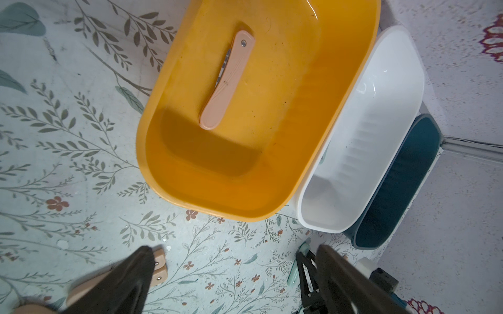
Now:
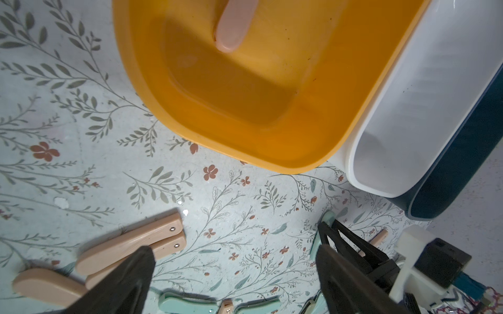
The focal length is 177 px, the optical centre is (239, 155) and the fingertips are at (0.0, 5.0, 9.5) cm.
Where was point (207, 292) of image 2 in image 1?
out of view
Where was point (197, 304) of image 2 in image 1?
out of view
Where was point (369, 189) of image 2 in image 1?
[316, 227]
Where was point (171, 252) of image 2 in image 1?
[154, 284]
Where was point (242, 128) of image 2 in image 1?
[219, 180]
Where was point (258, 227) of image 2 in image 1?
[232, 258]
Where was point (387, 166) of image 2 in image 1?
[335, 205]
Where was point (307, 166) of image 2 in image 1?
[267, 214]
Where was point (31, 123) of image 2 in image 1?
[51, 183]
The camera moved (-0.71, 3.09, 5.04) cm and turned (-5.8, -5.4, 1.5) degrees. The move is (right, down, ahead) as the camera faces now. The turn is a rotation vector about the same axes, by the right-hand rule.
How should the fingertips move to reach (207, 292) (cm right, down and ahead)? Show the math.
In image 1: out of view, so can't triangulate
Estimated depth ≈ 25.8 cm
Right of the camera ≈ -4.6 cm
Down from the camera ≈ 18.8 cm
Offset = (right, down, depth) − fingertips = (-4.6, 18.8, 25.8) − (0.0, 5.0, 9.5) = (-4.6, 13.8, 16.3) cm
Would closing now pinch that exact spot? no
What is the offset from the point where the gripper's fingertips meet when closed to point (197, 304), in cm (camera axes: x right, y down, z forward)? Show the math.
In image 1: out of view, so can't triangulate
Estimated depth ≈ 24.8 cm
Right of the camera ≈ -5.9 cm
Down from the camera ≈ 19.7 cm
Offset = (right, down, depth) − fingertips = (-5.9, 19.7, 24.8) − (0.0, 5.0, 9.5) = (-5.9, 14.7, 15.3) cm
Would closing now pinch that exact spot? no
